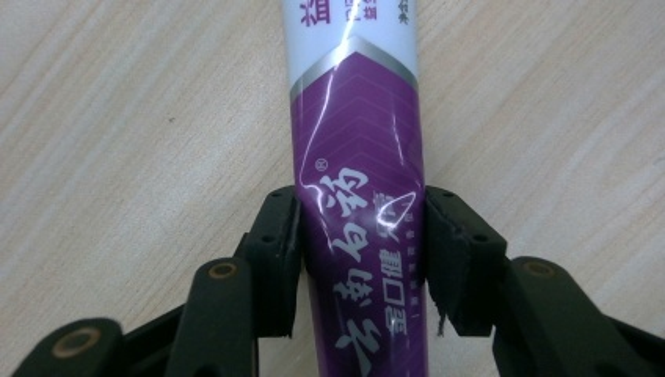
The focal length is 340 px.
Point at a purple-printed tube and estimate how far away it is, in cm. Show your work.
Location: (350, 35)
Endpoints: (296, 191), (422, 184)
Span in pixels = √((422 - 296)² + (191 - 184)²) = 126 px
Physical span ≈ 3.1 cm
Depth = focal length · physical span / span in pixels = 340 · 3.1 / 126 = 8.4 cm
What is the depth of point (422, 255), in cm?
8.3
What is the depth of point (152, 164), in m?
0.111
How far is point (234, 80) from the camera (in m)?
0.109
